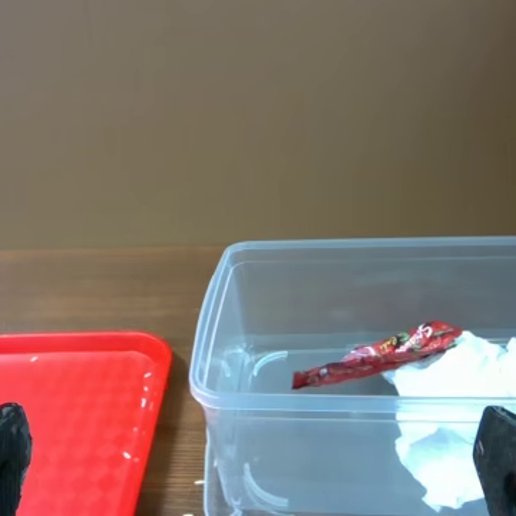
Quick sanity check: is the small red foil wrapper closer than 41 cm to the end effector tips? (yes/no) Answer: yes
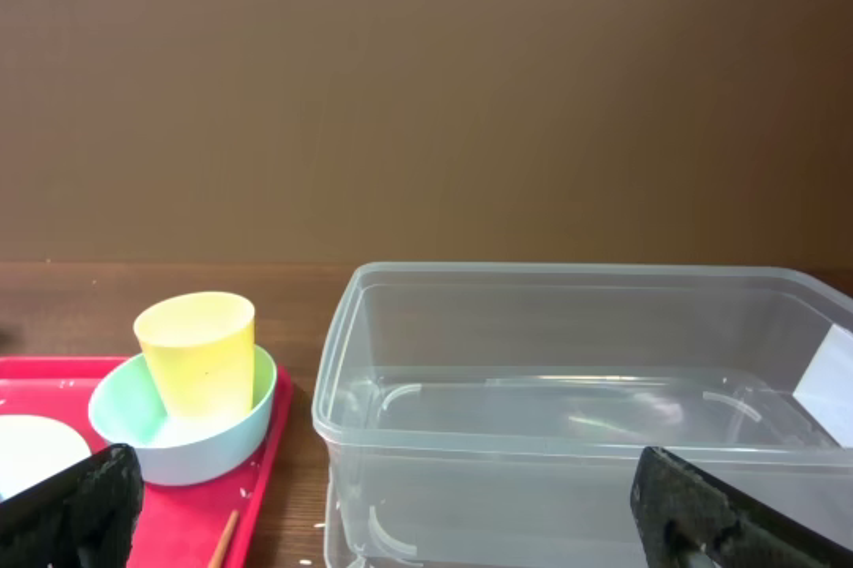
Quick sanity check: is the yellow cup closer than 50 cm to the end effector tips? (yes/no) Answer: yes
